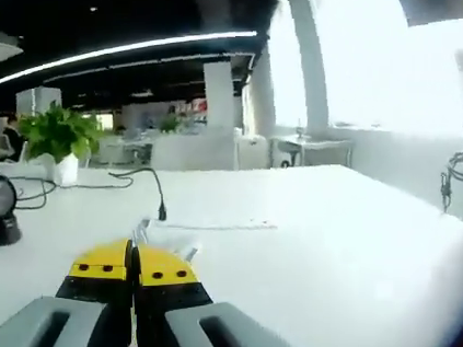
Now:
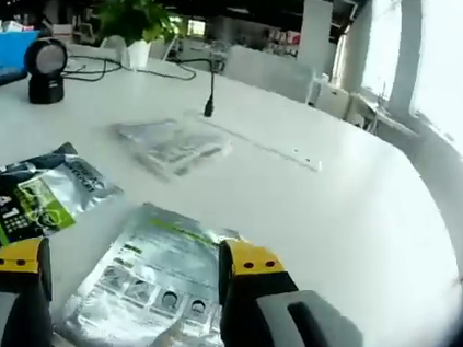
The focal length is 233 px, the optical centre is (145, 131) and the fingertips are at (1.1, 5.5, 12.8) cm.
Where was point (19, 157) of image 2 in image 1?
[10, 310]
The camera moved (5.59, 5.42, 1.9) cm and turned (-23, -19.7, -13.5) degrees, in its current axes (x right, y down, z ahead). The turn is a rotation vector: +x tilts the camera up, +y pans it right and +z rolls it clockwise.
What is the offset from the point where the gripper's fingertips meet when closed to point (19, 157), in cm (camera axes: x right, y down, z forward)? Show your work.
Same point in image 1: (10, 310)
Lens distortion: too large to triangulate
Estimated depth: about 27.1 cm
Right of the camera: about -16.5 cm
Down from the camera: about 3.4 cm
From the fingertips = (right, down, depth) - fingertips = (-16.5, 3.4, 27.1) - (1.1, 5.5, 12.8) = (-17.6, -2.1, 14.3) cm
Is that point where the fingertips would close? no
